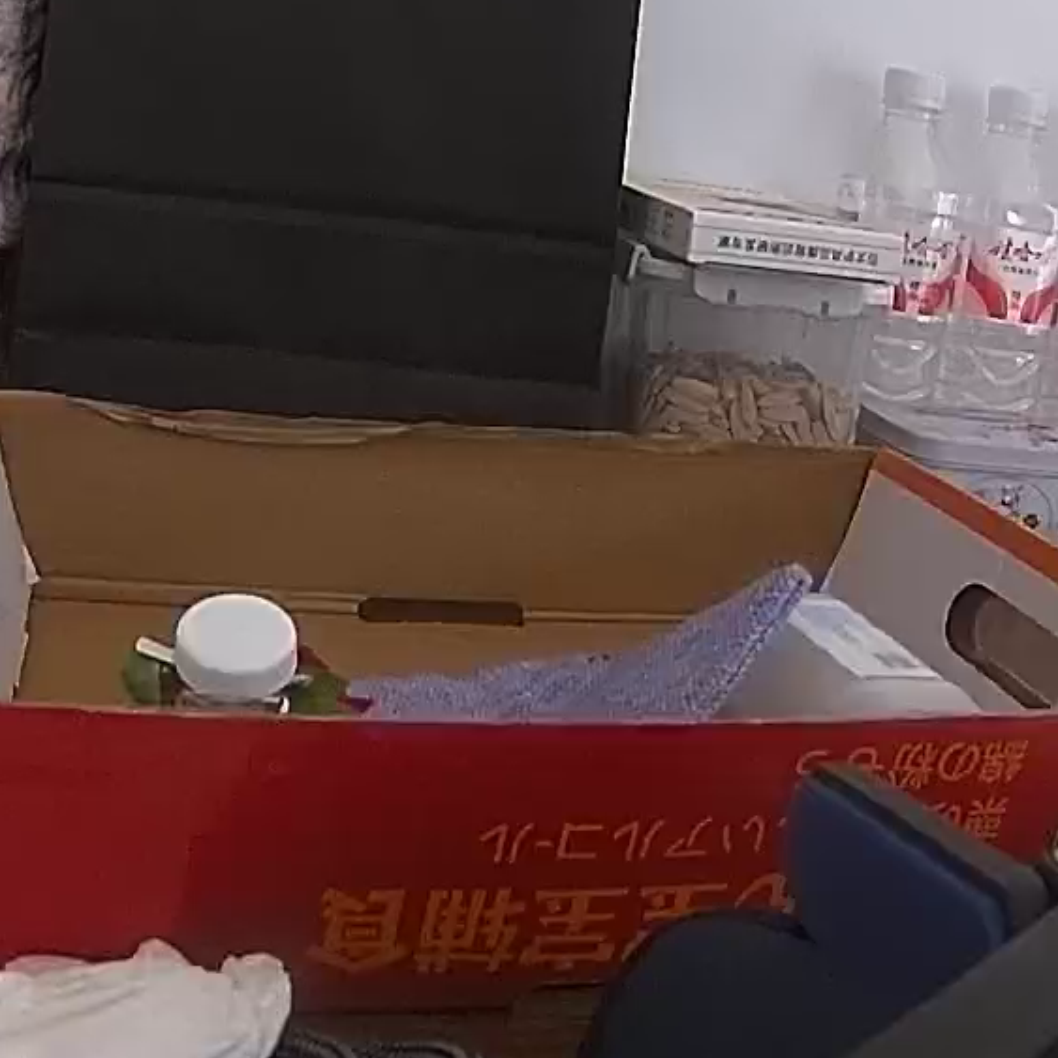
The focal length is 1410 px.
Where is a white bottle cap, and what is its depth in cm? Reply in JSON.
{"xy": [232, 639], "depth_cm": 33.9}
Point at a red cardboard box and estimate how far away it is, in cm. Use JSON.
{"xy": [408, 861], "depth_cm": 25.9}
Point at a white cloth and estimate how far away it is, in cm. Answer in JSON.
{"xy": [23, 1055], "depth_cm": 16.6}
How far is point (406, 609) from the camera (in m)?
0.489
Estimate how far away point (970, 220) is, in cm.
66.6
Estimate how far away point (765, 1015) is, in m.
0.202
